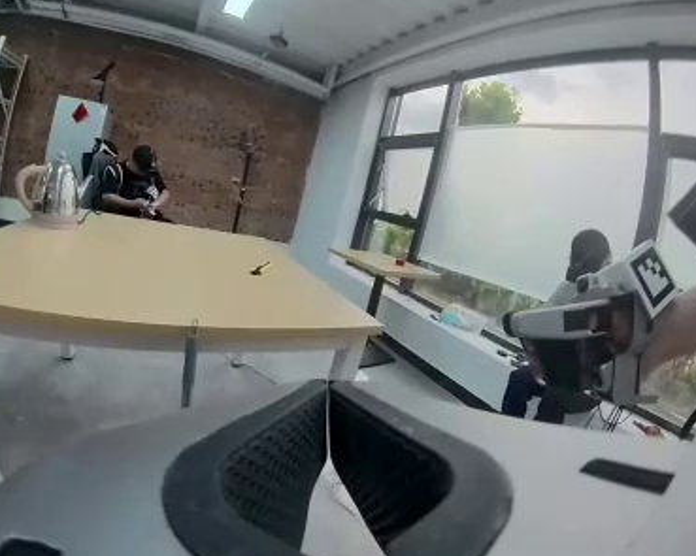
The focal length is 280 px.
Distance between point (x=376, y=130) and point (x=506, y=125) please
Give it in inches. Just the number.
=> 59.5
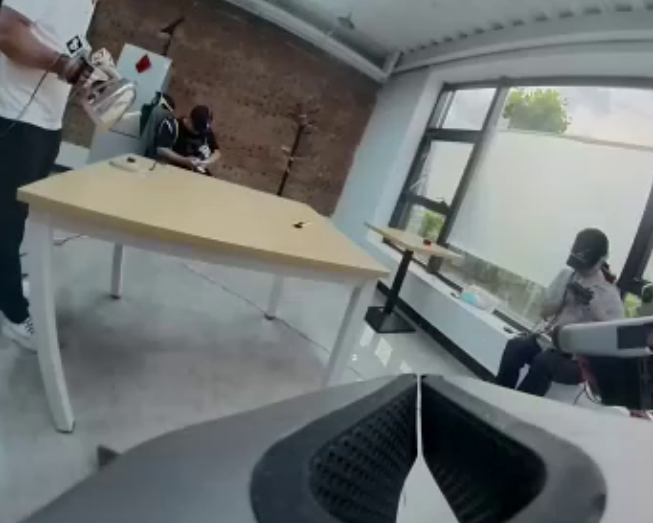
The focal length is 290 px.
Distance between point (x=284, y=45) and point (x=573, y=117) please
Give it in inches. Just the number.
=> 132.1
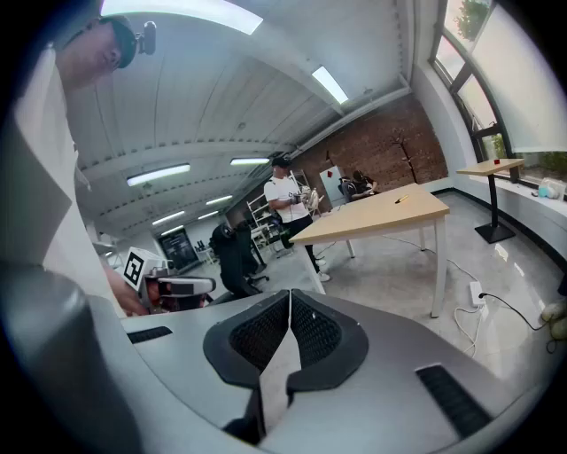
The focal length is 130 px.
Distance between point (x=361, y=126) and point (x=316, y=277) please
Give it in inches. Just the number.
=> 147.4
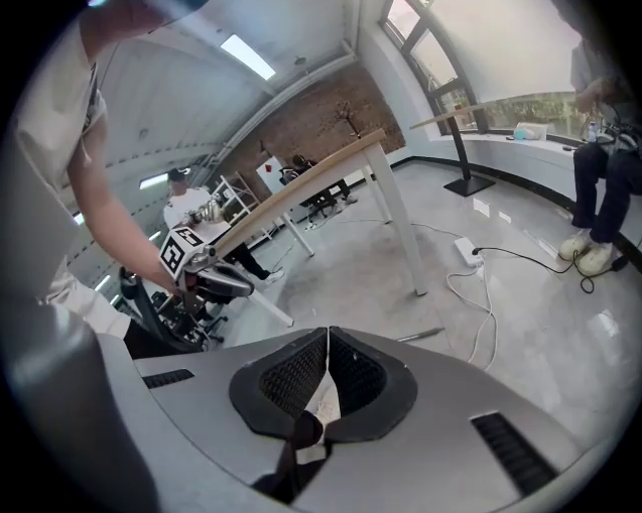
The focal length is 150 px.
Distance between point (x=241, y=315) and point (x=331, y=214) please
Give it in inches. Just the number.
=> 80.5
